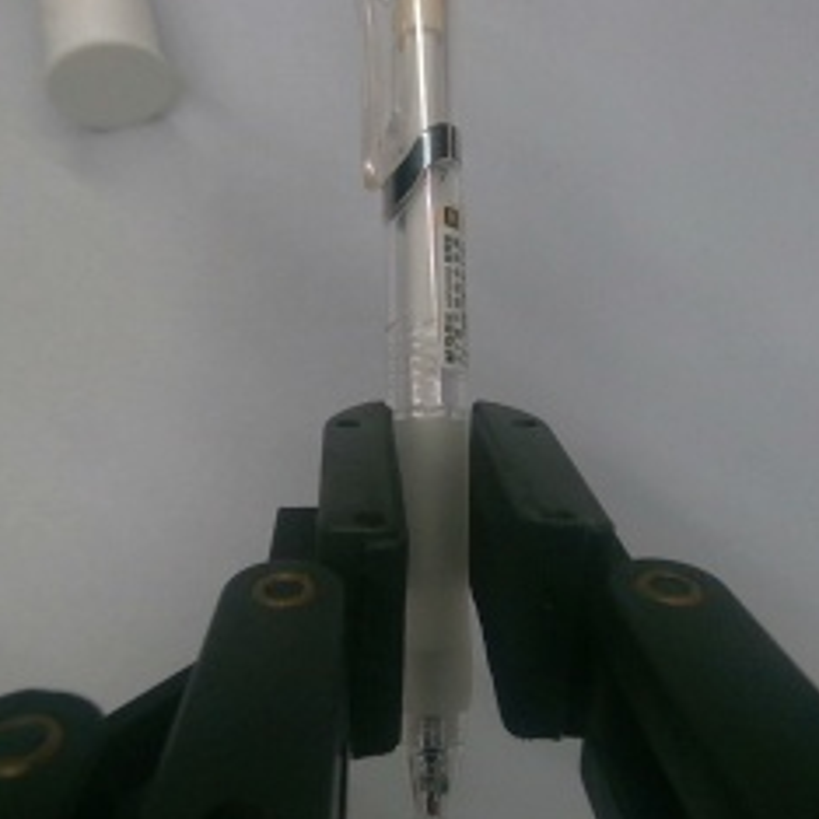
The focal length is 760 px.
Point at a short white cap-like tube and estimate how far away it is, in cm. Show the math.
Location: (113, 75)
Endpoints: (47, 63), (166, 63)
Size in pixels = 166 - 47 = 119 px
True size ≈ 2.3 cm
Depth = focal length · true size / size in pixels = 760 · 2.3 / 119 = 14.7 cm
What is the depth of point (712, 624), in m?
0.065
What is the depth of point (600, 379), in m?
0.163
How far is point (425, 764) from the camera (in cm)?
9.4
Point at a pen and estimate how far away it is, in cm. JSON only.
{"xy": [411, 145], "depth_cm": 9.7}
